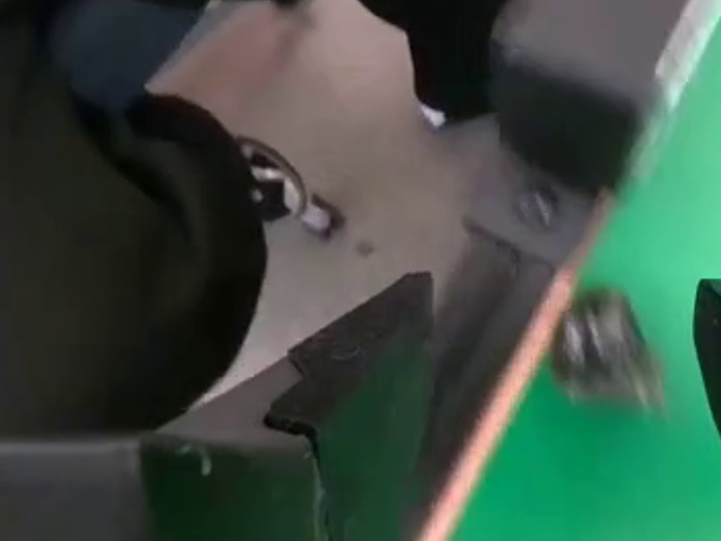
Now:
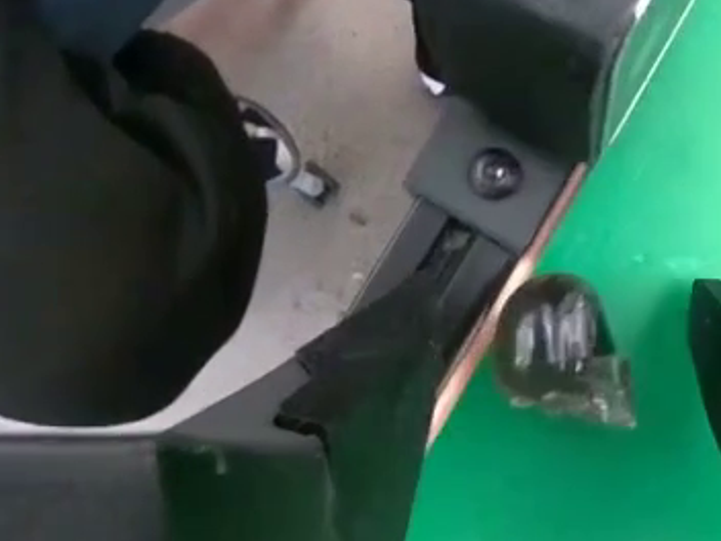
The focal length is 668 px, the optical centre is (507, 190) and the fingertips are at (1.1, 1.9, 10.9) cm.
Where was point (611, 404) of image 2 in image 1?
[648, 392]
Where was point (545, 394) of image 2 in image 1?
[593, 385]
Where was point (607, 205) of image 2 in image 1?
[632, 227]
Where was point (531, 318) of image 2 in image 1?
[579, 324]
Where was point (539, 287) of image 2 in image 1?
[582, 298]
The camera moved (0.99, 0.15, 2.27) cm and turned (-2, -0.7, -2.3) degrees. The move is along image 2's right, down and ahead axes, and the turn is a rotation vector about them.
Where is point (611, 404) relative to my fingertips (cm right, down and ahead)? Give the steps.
In image 1: (648, 392)
Lens distortion: small
With the camera's turn undone = (648, 392) rotated by (2, 0.7, 2.3) degrees = (647, 373)
Shift in x = 647 - 611 = 36 px
Pixels from centre = 647 - 507 = 140 px
Depth = (focal length * move right - pixels from centre * move ahead) / shift = (668 * 0.99 - 140 * 2.27) / 36 = (661.32 - 317.8) / 36 = 343.52 / 36 = 9.5 cm
Right of the camera = (x - centre x) * depth / focal length = (611 - 507) * 9.5 / 668 = 1.5 cm
Down from the camera = (y - centre y) * depth / focal length = (404 - 190) * 9.5 / 668 = 3.0 cm
From the fingertips = (right, down, depth) - fingertips = (1.5, 3.0, 9.5) - (1.1, 1.9, 10.9) = (0.4, 1.1, -1.4) cm
Between the fingers? yes
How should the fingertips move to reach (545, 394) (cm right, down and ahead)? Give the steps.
In image 1: (593, 385)
Lens distortion: small
With the camera's turn undone = (593, 385) rotated by (2, 0.7, 2.3) degrees = (593, 364)
Shift in x = 593 - 545 = 48 px
Pixels from centre = 593 - 507 = 86 px
Depth = (focal length * move right - pixels from centre * move ahead) / shift = (668 * 0.99 - 86 * 2.27) / 48 = (661.32 - 195.22) / 48 = 466.1 / 48 = 9.7 cm
Right of the camera = (x - centre x) * depth / focal length = (545 - 507) * 9.7 / 668 = 0.6 cm
Down from the camera = (y - centre y) * depth / focal length = (394 - 190) * 9.7 / 668 = 3.0 cm
From the fingertips = (right, down, depth) - fingertips = (0.6, 3.0, 9.7) - (1.1, 1.9, 10.9) = (-0.5, 1.1, -1.2) cm
Between the fingers? yes
